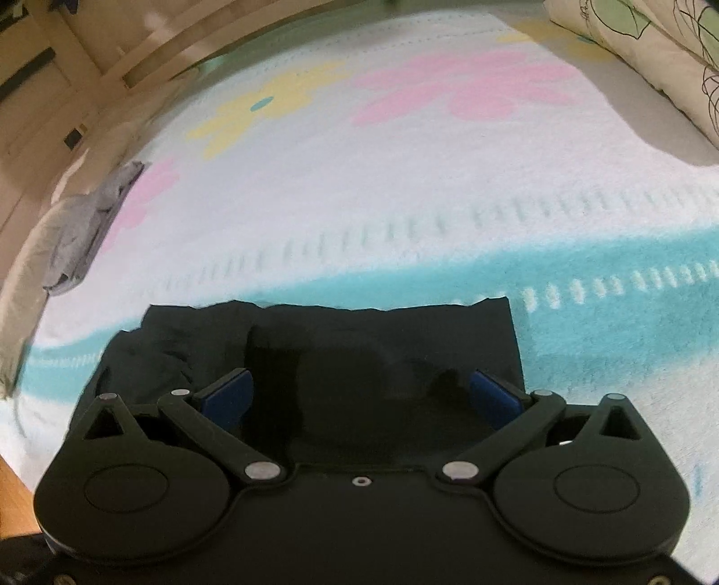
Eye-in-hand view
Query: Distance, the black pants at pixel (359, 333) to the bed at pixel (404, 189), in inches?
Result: 6.1 in
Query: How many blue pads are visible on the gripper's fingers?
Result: There are two blue pads visible.
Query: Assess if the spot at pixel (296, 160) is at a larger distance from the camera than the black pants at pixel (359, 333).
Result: yes
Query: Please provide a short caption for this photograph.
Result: Gripper facing dark fabric on a floral blanket
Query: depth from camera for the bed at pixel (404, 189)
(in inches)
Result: 11.6 in
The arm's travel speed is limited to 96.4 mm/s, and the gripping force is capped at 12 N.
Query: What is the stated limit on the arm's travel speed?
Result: 96.4 mm/s
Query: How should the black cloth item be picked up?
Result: Pinch a raised fold and lift gently
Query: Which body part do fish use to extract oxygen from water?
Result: Fish use their gills to extract oxygen from water.
